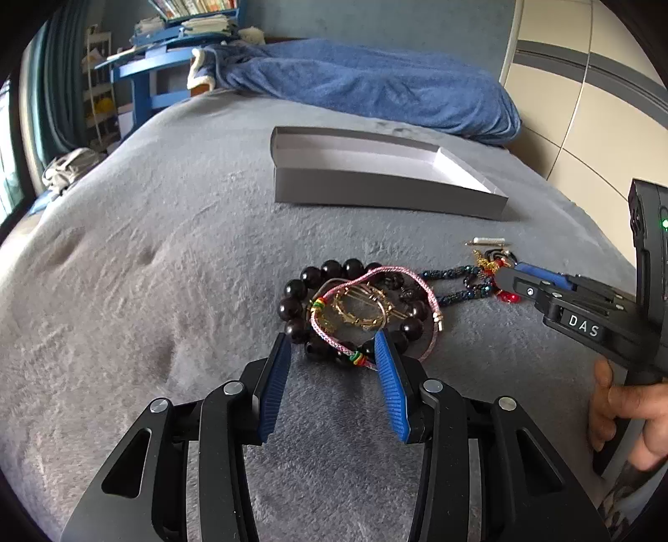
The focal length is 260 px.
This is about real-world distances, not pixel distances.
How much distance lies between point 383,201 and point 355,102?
78.8 cm

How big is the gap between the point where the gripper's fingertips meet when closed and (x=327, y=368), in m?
0.01

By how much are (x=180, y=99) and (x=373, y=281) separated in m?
1.84

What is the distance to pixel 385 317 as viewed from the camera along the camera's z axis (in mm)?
150

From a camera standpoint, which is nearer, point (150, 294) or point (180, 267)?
point (150, 294)

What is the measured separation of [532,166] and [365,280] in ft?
5.87

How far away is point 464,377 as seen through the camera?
0.424ft

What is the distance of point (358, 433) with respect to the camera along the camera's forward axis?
10.4 centimetres

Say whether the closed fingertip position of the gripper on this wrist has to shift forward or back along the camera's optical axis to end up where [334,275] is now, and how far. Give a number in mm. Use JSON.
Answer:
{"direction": "forward", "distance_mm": 34}

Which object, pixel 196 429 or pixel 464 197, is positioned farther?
pixel 464 197

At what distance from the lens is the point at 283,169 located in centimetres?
20.0

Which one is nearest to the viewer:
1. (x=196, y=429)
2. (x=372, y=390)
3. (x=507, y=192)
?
(x=196, y=429)

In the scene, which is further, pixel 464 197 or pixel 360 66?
pixel 360 66

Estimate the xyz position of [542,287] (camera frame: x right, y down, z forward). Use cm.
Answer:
(14.0, 0.8, 13.1)

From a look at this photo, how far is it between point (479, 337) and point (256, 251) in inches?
6.69

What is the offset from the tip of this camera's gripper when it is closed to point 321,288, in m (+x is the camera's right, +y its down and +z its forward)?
(-0.007, -0.027, 0.025)

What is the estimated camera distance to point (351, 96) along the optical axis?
0.78 meters

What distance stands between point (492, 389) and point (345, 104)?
970mm

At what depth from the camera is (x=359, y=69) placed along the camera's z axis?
2.698ft

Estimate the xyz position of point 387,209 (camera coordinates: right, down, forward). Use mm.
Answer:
(54, -68, 252)

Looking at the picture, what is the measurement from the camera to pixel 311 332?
0.434 feet

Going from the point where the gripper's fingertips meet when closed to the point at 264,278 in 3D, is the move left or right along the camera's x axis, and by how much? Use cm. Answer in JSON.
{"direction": "left", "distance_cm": 4.5}

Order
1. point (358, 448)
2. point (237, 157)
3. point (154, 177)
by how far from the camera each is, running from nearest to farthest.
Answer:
point (358, 448)
point (154, 177)
point (237, 157)

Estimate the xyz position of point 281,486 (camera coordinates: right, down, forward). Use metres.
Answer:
(-0.022, 0.089, 0.079)

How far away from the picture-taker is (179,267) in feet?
0.52

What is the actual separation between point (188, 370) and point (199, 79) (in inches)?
40.21

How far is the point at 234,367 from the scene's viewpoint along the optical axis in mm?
118
